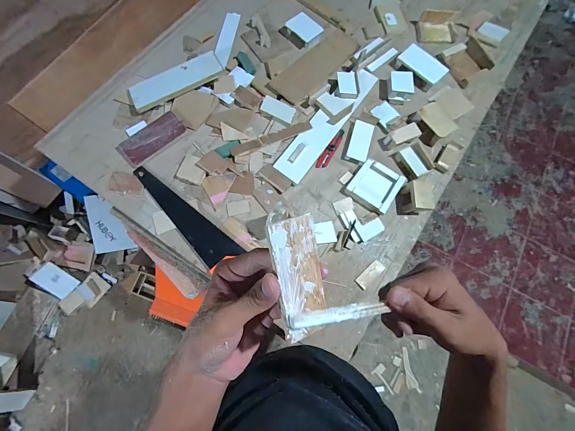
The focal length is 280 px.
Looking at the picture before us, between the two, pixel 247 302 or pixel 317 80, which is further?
pixel 317 80

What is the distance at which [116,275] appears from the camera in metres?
1.42

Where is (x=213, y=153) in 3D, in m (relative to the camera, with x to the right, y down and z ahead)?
(-0.228, -0.191, 0.853)

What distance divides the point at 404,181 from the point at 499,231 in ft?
3.26

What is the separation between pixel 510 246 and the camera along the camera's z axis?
1.44 meters

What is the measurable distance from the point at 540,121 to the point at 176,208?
207.9 centimetres

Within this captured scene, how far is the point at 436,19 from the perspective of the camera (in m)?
1.02

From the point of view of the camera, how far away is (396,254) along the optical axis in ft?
2.73

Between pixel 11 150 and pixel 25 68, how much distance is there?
32.6 cm

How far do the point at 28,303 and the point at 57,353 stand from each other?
0.909 feet

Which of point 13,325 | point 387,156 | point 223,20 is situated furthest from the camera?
point 13,325

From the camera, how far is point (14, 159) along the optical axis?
1.15 metres

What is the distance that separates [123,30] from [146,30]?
0.355 ft

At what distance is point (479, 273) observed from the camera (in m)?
1.39

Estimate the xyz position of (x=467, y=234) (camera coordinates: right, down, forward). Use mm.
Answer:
(944, 100, 1457)

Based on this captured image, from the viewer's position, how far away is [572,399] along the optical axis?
1.30m

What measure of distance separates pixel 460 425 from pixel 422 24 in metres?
1.25

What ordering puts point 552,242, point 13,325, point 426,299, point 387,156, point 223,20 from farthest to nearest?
point 552,242 → point 13,325 → point 223,20 → point 387,156 → point 426,299

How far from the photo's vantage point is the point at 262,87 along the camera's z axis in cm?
93.0

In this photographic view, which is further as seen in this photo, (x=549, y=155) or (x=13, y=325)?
(x=549, y=155)

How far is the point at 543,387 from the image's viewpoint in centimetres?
133.1

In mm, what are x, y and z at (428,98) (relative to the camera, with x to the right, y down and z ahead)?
(494, -413, 977)
